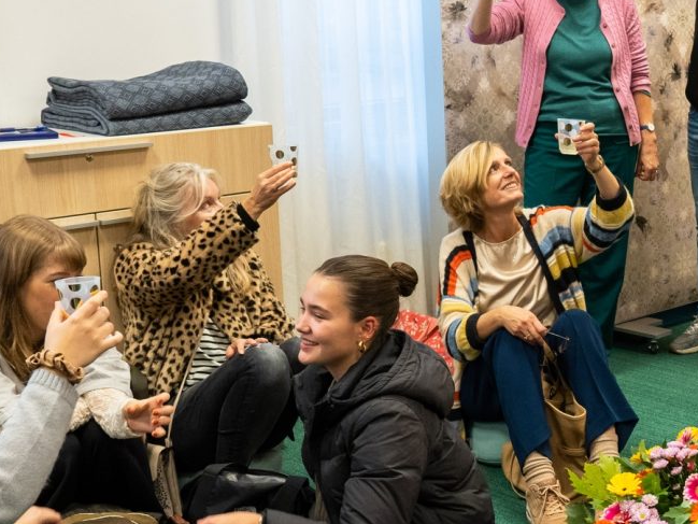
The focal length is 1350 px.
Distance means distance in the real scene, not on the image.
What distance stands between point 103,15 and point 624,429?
2027mm

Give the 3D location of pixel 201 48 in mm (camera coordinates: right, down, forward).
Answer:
(-455, -677, 4482)

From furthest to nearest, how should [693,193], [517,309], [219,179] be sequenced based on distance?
[693,193], [219,179], [517,309]

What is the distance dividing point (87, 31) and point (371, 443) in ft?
7.32

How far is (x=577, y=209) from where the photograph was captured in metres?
3.55

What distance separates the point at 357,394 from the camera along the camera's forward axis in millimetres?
2491

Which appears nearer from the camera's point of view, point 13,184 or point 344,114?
point 13,184

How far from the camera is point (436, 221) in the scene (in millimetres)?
4922

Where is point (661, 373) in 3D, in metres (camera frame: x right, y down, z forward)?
(1.07, 0.38, 4.54)

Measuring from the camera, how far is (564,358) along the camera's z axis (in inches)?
133

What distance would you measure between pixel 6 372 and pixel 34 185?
0.91 metres

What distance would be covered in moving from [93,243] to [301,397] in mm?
1378

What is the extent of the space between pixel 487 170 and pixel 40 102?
149 centimetres

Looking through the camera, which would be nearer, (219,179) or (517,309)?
(517,309)

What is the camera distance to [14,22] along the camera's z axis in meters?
4.13

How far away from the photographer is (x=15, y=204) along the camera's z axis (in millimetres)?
3677

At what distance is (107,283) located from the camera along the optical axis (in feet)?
12.7

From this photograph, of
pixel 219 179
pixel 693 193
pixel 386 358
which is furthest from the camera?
pixel 693 193

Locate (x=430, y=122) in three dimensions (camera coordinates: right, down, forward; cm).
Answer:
(29, -49, 480)

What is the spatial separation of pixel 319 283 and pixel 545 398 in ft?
3.41

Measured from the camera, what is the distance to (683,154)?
203 inches

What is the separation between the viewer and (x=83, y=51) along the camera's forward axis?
167 inches

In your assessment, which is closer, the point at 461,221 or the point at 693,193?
the point at 461,221
